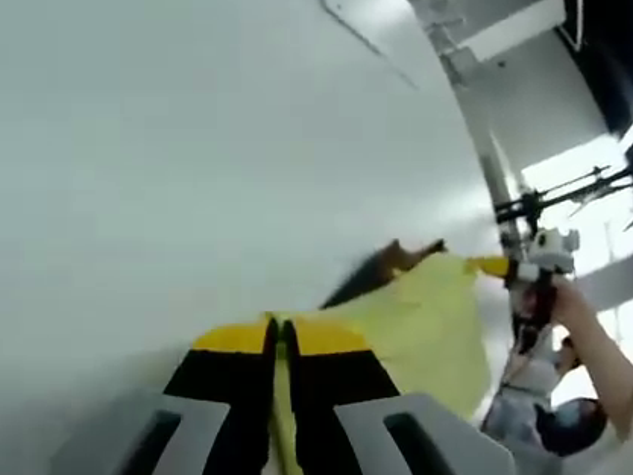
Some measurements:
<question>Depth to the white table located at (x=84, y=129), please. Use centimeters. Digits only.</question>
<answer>9.0</answer>
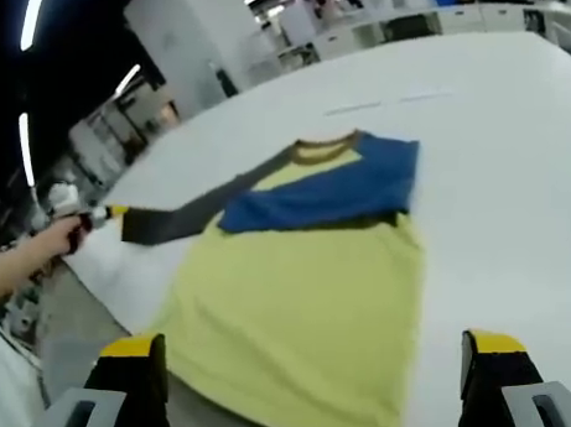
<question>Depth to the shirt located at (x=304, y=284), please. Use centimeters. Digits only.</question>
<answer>27.8</answer>
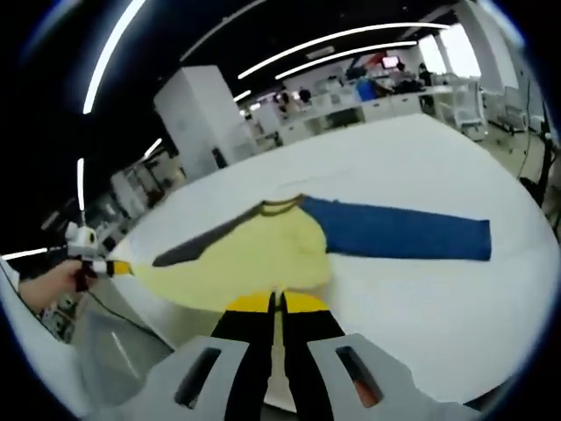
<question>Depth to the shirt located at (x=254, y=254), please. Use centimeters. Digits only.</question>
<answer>38.0</answer>
